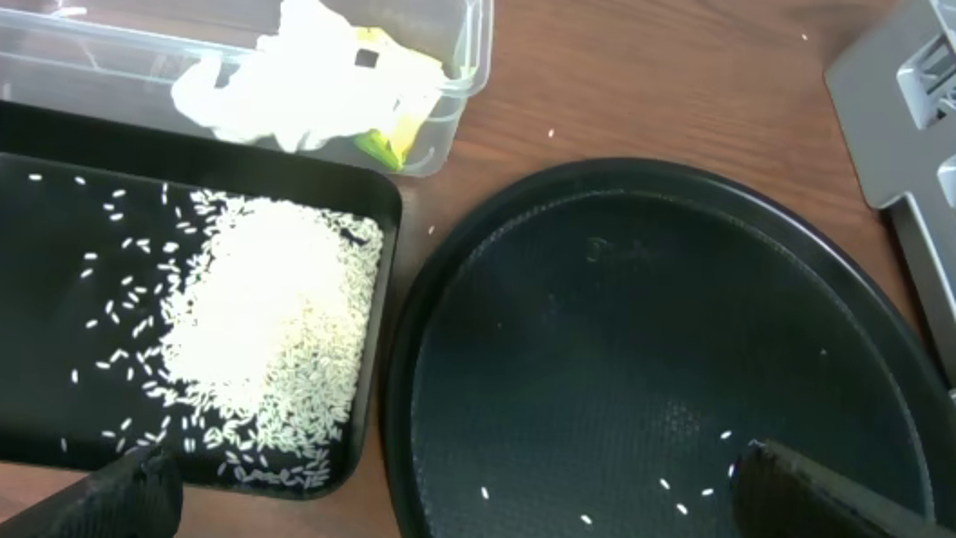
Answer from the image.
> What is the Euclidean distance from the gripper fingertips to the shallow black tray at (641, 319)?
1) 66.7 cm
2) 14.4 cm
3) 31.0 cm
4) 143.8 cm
3
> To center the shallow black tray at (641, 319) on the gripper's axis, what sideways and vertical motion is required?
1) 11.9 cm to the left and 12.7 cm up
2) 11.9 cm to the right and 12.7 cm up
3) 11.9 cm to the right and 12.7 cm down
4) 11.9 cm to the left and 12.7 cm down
3
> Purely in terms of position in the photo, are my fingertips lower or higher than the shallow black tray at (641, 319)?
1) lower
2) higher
1
